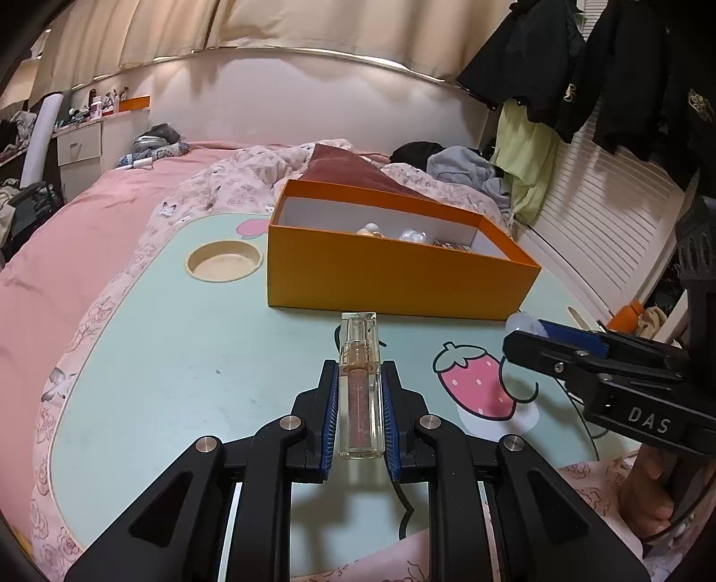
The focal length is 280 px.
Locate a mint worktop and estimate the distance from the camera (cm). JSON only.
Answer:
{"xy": [179, 358], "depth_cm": 14.7}

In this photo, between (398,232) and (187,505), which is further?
(398,232)

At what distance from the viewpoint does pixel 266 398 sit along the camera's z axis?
0.473ft

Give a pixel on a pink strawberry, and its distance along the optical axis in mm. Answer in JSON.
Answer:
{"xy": [477, 385], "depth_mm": 181}

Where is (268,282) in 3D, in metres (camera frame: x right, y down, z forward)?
(-0.063, -0.013, 0.190)

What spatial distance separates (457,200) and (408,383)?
869 mm

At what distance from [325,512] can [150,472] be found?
0.297ft

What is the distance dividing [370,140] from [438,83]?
19.10 inches

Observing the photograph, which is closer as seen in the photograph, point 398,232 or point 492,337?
point 492,337

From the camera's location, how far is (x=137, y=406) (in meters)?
0.113

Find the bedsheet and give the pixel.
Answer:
[67,251]

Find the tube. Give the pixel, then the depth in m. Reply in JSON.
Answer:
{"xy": [360, 385], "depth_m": 0.108}

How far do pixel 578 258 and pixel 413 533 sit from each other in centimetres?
96.8

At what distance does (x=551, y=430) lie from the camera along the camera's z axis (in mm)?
154

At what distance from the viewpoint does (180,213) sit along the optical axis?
0.538m

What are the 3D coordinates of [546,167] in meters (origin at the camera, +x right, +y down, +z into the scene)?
(0.734, -0.513, 0.781)

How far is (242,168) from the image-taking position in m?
0.631

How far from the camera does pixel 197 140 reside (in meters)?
1.086

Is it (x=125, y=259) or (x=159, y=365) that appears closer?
(x=159, y=365)

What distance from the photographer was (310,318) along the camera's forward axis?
20.4 cm

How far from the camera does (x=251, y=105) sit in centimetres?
103.1
